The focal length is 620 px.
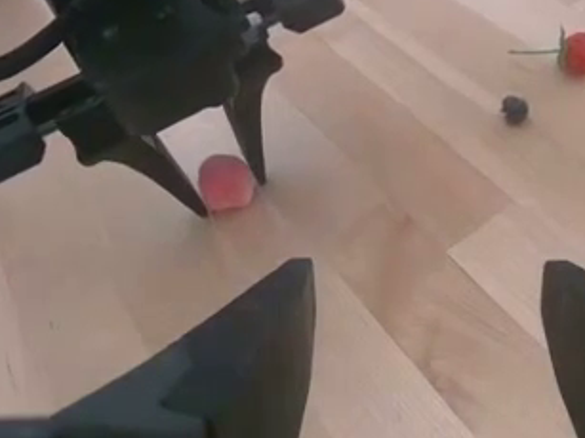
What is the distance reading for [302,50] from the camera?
428mm

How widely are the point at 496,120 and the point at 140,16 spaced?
20.3 centimetres

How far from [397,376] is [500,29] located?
24.8cm

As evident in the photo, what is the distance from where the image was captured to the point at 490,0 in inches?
16.21

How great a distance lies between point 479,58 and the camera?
1.240ft

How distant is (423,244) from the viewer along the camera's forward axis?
0.303 meters

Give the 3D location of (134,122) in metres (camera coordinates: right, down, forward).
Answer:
(-0.062, -0.039, 0.257)

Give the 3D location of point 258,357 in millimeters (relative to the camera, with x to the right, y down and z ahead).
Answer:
(-3, 15, 72)

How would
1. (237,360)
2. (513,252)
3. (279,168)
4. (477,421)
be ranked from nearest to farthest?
(237,360), (477,421), (513,252), (279,168)

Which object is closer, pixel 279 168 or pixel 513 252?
pixel 513 252

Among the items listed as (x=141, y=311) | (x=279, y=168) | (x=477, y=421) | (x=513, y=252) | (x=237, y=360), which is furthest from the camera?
(x=279, y=168)

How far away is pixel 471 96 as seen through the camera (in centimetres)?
35.9

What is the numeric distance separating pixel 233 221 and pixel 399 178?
0.093m

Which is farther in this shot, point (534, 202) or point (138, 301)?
point (138, 301)

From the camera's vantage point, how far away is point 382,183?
0.334 m

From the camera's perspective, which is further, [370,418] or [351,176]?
[351,176]

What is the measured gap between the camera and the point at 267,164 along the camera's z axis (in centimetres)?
36.6

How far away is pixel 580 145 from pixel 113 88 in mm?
234

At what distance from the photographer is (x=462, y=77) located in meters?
0.372

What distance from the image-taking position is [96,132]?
0.284 metres

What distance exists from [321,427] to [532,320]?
102 millimetres

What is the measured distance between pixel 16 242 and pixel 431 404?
252mm

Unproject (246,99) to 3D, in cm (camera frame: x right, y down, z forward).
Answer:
(-2.2, -6.1, 31.7)
